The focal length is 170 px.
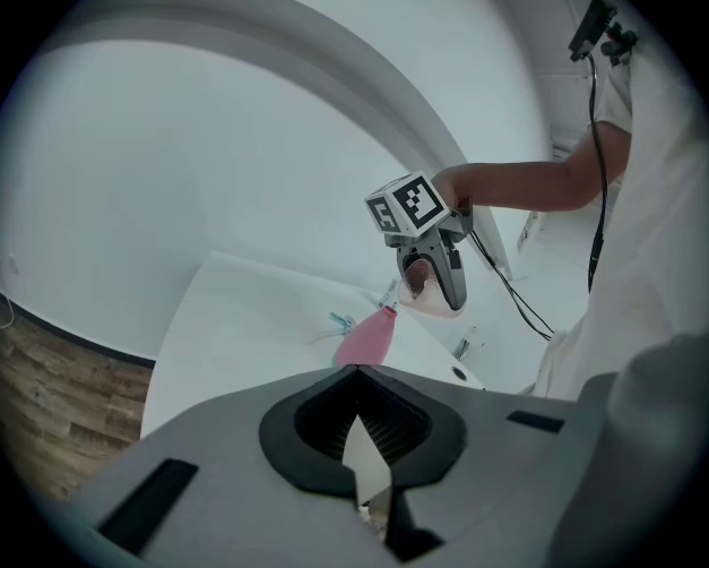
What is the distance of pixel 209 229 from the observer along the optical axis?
431mm

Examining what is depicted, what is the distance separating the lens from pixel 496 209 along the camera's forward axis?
32.24 inches

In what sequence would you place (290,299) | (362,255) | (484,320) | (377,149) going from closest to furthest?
(290,299), (377,149), (362,255), (484,320)

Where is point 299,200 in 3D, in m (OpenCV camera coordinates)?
(-0.185, -0.278, 0.521)

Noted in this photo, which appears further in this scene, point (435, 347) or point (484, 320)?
point (484, 320)

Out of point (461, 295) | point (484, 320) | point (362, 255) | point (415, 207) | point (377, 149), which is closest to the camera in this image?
point (415, 207)

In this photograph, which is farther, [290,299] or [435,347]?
[435,347]

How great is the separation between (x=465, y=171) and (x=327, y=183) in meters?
0.45

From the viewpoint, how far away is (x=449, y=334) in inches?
70.33

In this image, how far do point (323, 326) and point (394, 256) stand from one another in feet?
1.85

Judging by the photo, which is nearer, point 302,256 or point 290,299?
point 290,299

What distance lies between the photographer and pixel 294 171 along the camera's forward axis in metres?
0.47

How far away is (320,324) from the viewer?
15.70 inches

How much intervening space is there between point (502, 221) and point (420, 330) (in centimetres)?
101.5

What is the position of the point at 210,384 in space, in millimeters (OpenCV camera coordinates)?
(-181, 127, 159)

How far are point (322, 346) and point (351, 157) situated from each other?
0.61 metres

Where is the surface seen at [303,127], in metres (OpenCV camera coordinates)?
(-0.160, -0.490, 0.409)

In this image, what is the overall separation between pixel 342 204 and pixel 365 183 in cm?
12.4

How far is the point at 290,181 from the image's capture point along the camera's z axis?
18.84 inches

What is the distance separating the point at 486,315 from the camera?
72.60 inches

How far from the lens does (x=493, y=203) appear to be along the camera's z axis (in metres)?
0.21

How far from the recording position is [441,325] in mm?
1546

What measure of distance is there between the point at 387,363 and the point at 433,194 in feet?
1.18
